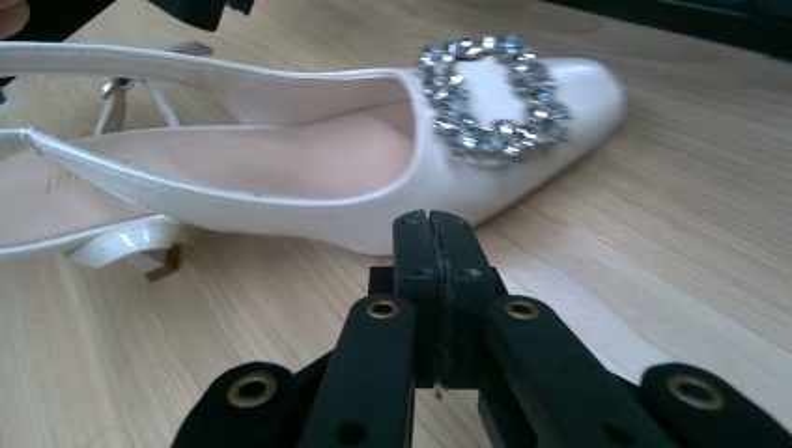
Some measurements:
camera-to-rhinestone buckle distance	12.7 centimetres
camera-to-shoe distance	16.5 centimetres
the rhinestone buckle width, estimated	4.1 centimetres
